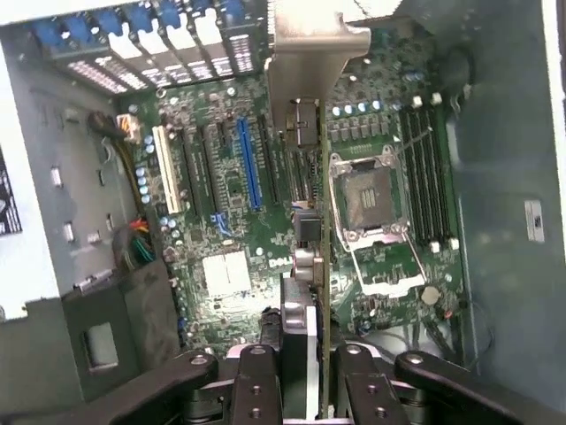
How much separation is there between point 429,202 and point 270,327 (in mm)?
283

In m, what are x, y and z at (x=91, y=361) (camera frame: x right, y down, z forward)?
(-0.128, 0.098, 0.232)

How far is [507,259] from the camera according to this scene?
11.59 inches

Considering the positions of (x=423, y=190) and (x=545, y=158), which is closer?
(x=545, y=158)

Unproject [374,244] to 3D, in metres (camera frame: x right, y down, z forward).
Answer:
(0.096, 0.029, 0.362)

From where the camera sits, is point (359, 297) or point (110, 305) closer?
point (110, 305)

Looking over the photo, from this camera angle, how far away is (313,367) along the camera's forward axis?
0.111m

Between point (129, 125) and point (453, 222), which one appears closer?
point (129, 125)

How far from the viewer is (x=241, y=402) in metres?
0.078

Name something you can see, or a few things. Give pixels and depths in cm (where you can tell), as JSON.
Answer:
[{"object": "socket", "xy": [366, 195], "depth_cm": 36.1}, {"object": "board", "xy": [221, 274], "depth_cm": 35.9}, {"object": "gpu", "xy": [306, 238]}, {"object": "bracket", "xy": [309, 53]}]

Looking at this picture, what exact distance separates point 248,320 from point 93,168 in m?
0.209

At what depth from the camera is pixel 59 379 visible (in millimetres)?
217

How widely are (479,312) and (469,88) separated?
22.0 centimetres

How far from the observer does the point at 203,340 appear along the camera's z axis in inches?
14.56

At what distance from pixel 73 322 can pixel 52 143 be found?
122 mm

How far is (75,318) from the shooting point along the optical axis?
8.67 inches

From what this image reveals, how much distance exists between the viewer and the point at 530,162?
0.244 m

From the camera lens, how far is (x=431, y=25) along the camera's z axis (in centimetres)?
29.4
